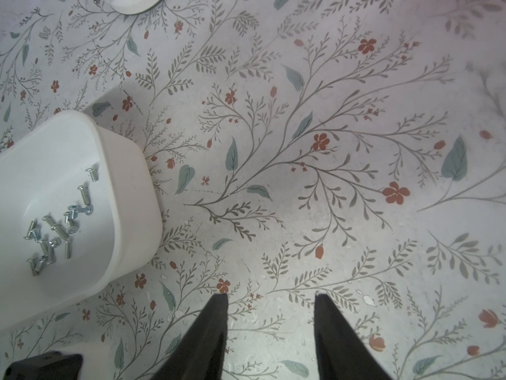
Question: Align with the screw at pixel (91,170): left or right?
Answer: left

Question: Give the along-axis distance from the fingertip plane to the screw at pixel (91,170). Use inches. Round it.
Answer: 7

